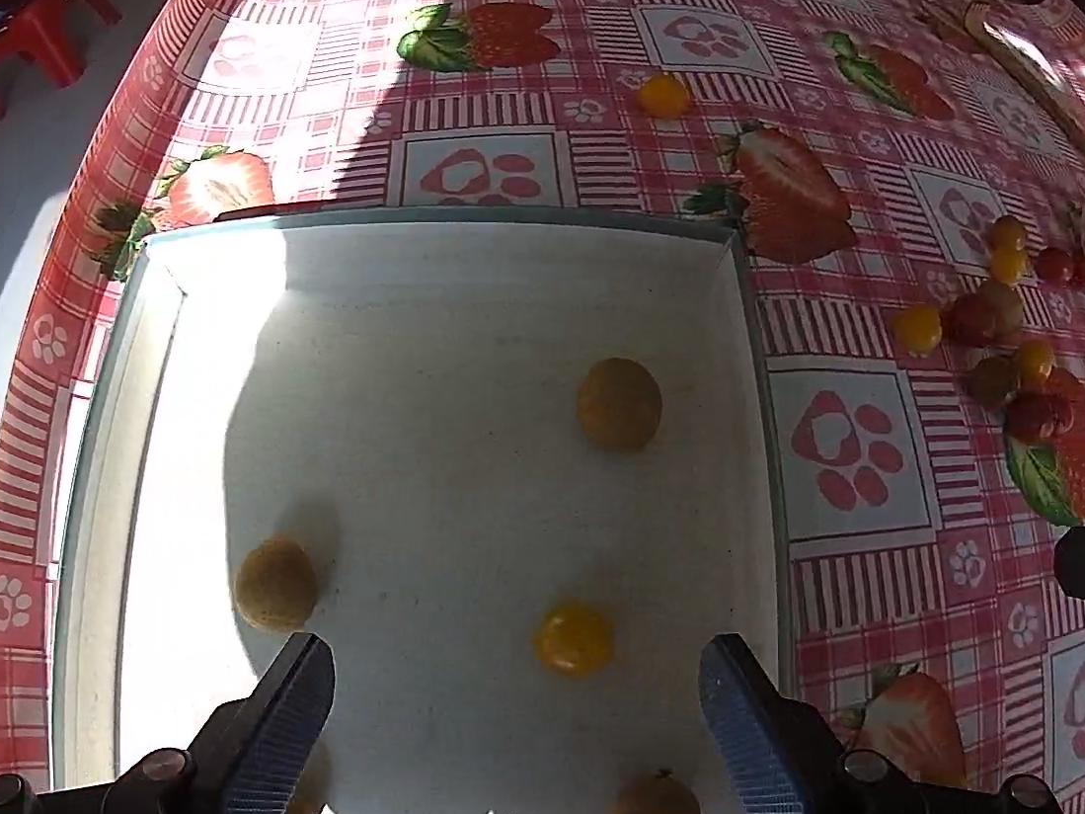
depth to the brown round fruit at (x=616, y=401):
17 cm
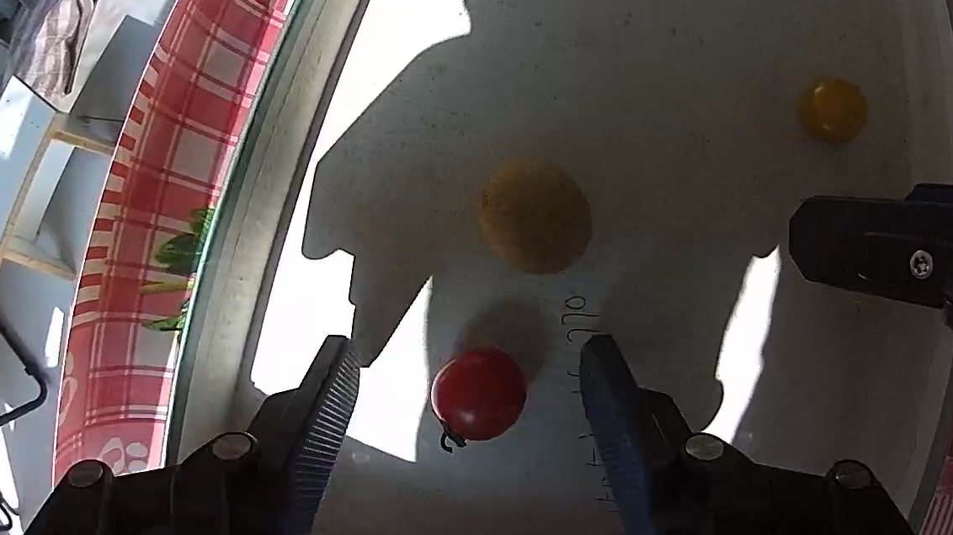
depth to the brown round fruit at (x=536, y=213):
12 cm
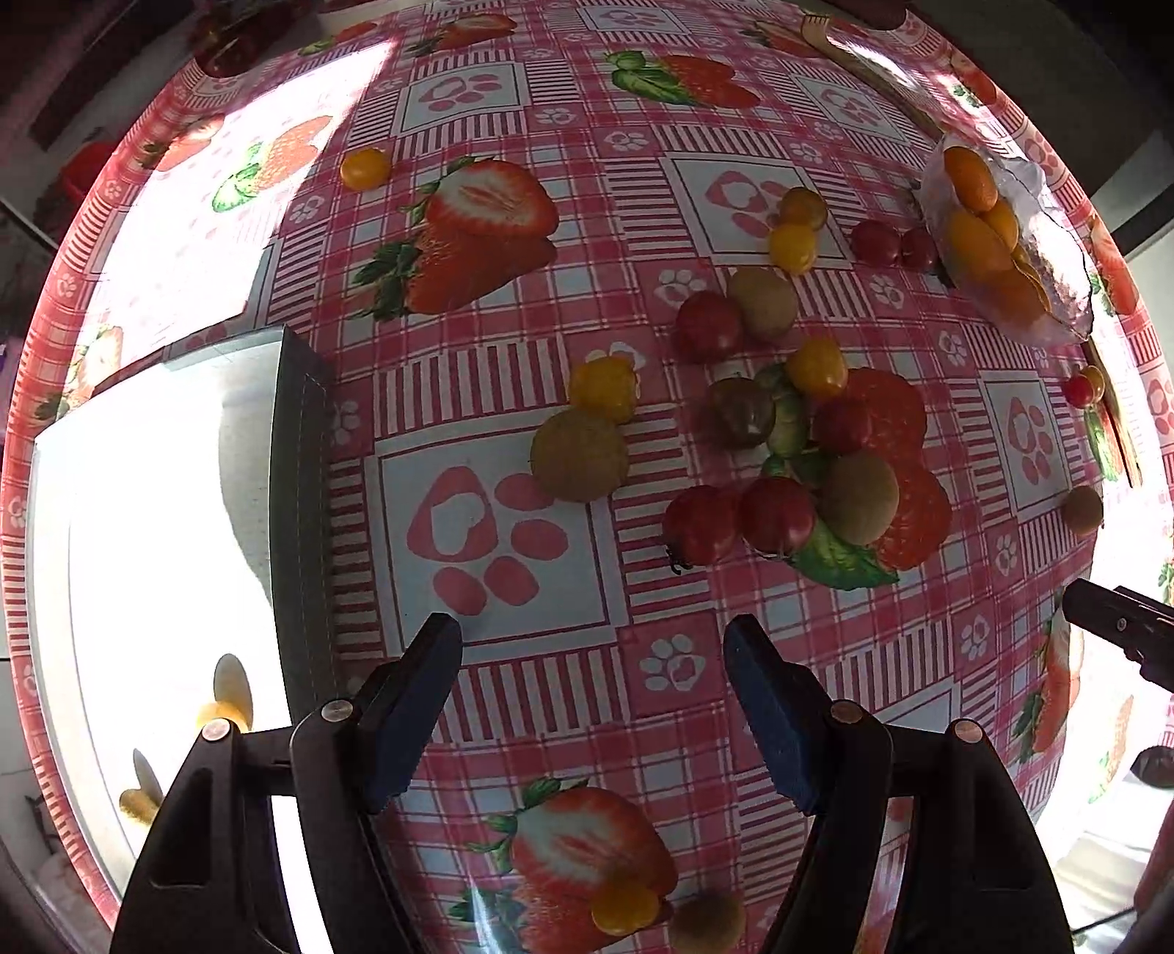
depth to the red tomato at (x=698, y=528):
12 cm
